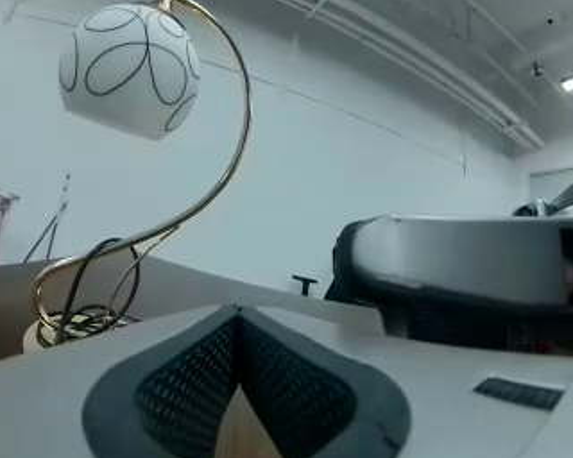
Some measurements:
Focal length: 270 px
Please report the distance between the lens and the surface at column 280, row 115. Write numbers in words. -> two hundred two centimetres
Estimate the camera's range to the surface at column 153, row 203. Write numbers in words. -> one hundred seventy-four centimetres
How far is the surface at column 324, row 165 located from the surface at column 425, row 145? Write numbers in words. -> one hundred twenty-six centimetres
